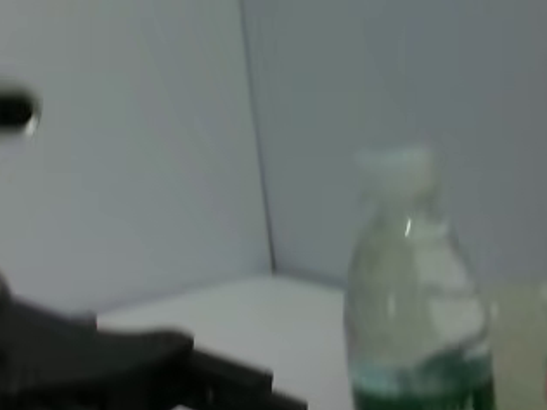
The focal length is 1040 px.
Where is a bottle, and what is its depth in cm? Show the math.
Pixel: (426, 379)
Endpoints: (346, 339), (491, 326)
Apparent size = sqrt((491 - 346)^2 + (339 - 326)^2) = 146 px
True size ≈ 6.0 cm
Distance = focal length * true size / apparent size = 1040 * 6.0 / 146 = 42.7 cm
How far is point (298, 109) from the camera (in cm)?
96.6
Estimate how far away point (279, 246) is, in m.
1.026
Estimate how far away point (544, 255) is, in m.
0.727
